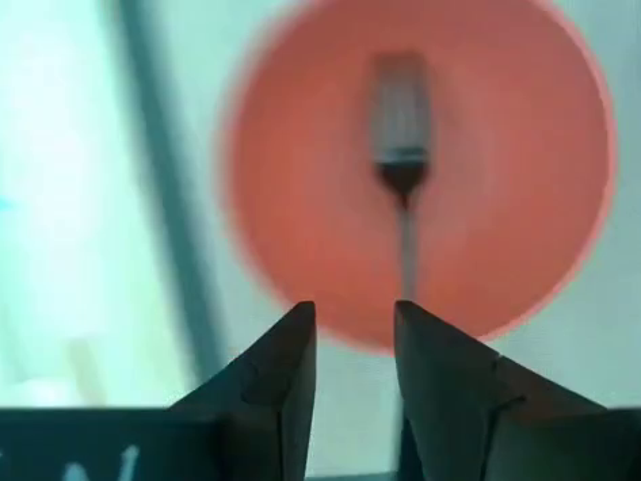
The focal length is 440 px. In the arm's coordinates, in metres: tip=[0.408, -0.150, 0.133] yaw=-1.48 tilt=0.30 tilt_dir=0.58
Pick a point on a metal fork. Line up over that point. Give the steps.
Metal fork: pixel (399, 129)
Going straight down, the gripper lands at: (371, 270)
Offset right in the image ≈ 0.012 m
Offset up in the image ≈ 0.067 m
Image right, in the arm's axes = (cos(yaw), sin(yaw)) = (cos(-1.48), sin(-1.48)) = (0.091, -0.996)
Image up, in the arm's axes = (-sin(yaw), cos(yaw)) = (0.996, 0.091)
Move = offset right * image right + offset up * image up = 0.012 * (0.091, -0.996) + 0.067 * (0.996, 0.091) = (0.068, -0.006) m
Goal = tip + move = (0.408, -0.150) + (0.068, -0.006) = (0.476, -0.156) m
Distance to move = sqrt(0.068^2 + (-0.006)^2) = 0.068 m
Lined up to begin with (within 0.02 m)? 0.068 >= 0.02, so no
